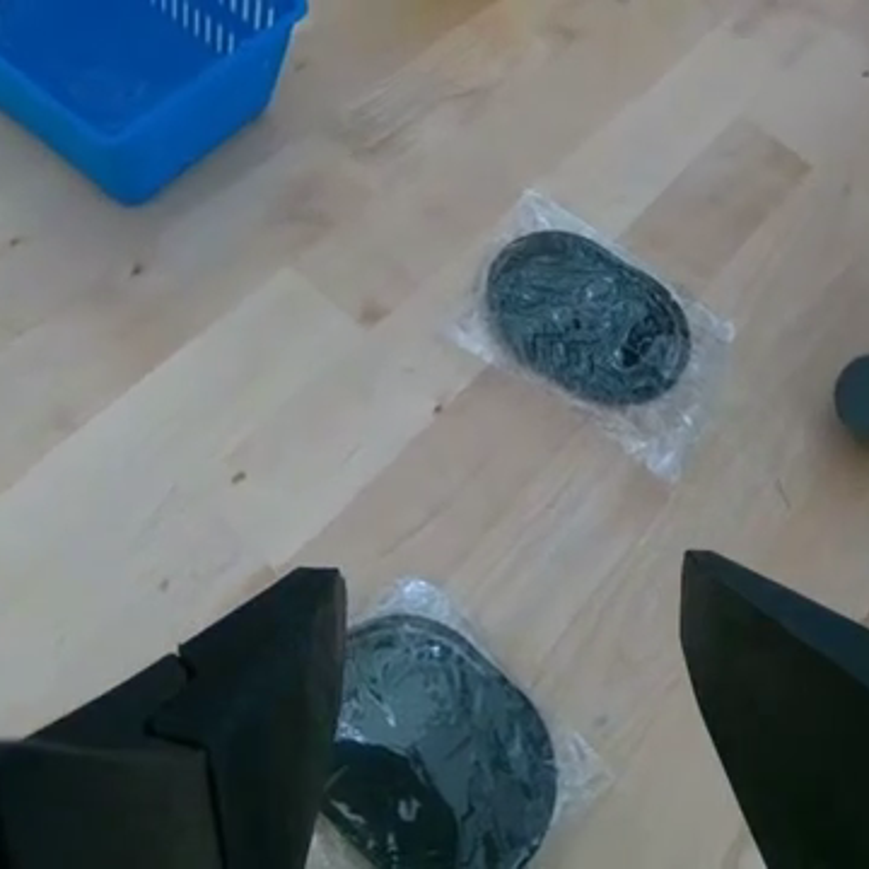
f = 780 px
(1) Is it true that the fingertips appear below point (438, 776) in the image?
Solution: no
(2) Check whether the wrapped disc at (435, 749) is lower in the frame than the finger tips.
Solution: yes
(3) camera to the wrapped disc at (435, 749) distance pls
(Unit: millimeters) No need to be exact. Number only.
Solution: 268
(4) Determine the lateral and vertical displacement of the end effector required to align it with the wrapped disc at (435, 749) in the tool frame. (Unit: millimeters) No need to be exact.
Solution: 11 to the left; 135 down
